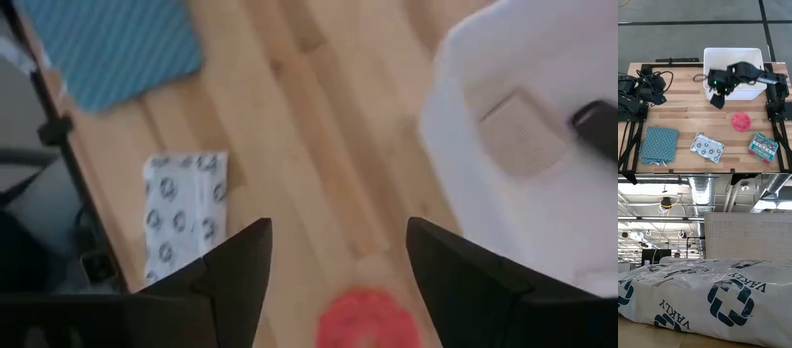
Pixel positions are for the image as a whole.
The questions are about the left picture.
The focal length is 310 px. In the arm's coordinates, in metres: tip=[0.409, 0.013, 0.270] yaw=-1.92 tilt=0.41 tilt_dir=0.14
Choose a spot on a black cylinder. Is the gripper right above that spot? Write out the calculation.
Black cylinder: pixel (597, 124)
Where the gripper would land: (365, 189)
Error right in the image ≈ 0.234 m
Error up in the image ≈ 0.070 m
Image right, in the arm's axes = (cos(yaw), sin(yaw)) = (cos(-1.92), sin(-1.92)) = (-0.342, -0.940)
Image up, in the arm's axes = (-sin(yaw), cos(yaw)) = (0.940, -0.342)
Move = error right × image right + error up × image up = 0.234 × (-0.342, -0.940) + 0.070 × (0.940, -0.342) = (-0.014, -0.244) m
New position = tip + move = (0.409, 0.013) + (-0.014, -0.244) = (0.395, -0.231) m
Length of the move = √((-0.014)² + (-0.244)²) = 0.244 m
Lined up (within 0.02 m)? 0.244 ≥ 0.02, so no
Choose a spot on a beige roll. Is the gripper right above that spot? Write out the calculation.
Beige roll: pixel (522, 132)
Where the gripper would land: (365, 189)
Error right in the image ≈ 0.161 m
Error up in the image ≈ 0.063 m
Image right, in the arm's axes = (cos(yaw), sin(yaw)) = (cos(-1.92), sin(-1.92)) = (-0.342, -0.940)
Image up, in the arm's axes = (-sin(yaw), cos(yaw)) = (0.940, -0.342)
Move = error right × image right + error up × image up = 0.161 × (-0.342, -0.940) + 0.063 × (0.940, -0.342) = (0.004, -0.173) m
New position = tip + move = (0.409, 0.013) + (0.004, -0.173) = (0.413, -0.160) m
Length of the move = √(0.004² + (-0.173)²) = 0.173 m
Lined up (within 0.02 m)? 0.173 ≥ 0.02, so no
